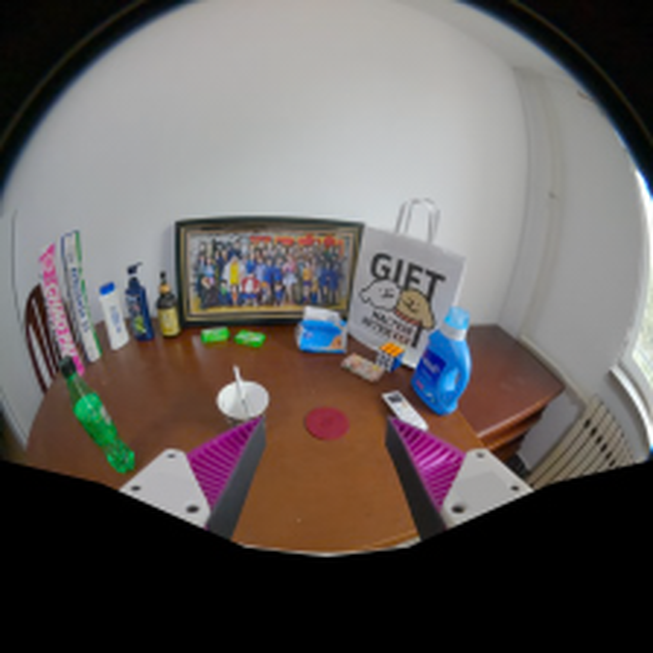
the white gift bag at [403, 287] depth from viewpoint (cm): 65.8
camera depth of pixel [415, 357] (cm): 68.7
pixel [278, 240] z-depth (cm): 76.9
